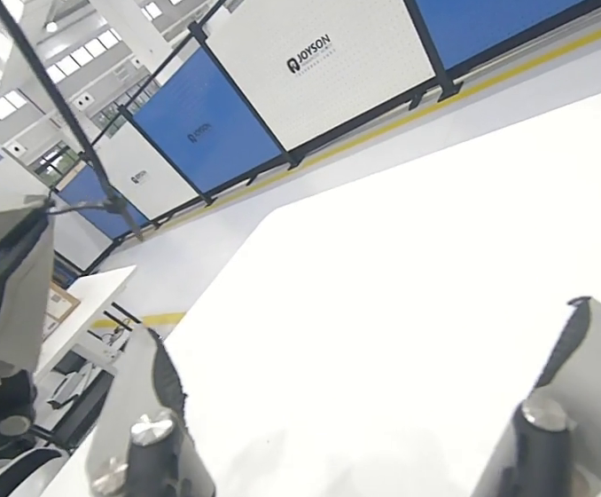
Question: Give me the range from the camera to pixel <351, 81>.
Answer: About 2.58 m.

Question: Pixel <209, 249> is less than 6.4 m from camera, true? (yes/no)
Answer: Yes.

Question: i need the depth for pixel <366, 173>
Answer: About 2.23 m.

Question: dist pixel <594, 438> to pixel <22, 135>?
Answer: About 6.53 m.

